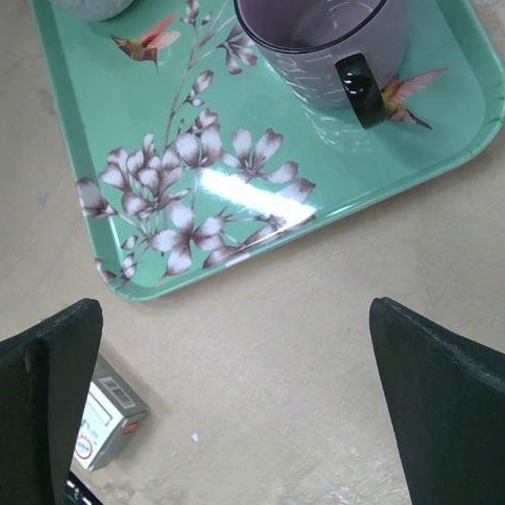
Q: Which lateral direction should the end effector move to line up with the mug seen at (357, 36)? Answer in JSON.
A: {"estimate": "right"}
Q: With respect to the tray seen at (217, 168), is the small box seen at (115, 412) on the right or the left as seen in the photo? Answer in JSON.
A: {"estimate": "left"}
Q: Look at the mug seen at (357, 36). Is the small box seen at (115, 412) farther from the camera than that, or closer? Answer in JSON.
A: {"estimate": "farther"}
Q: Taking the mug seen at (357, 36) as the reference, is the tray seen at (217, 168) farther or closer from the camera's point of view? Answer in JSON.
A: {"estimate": "farther"}
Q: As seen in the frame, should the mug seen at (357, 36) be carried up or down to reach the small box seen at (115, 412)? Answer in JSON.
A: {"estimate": "down"}
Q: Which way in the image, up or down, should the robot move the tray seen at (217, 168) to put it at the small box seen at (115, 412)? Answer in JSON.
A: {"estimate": "down"}
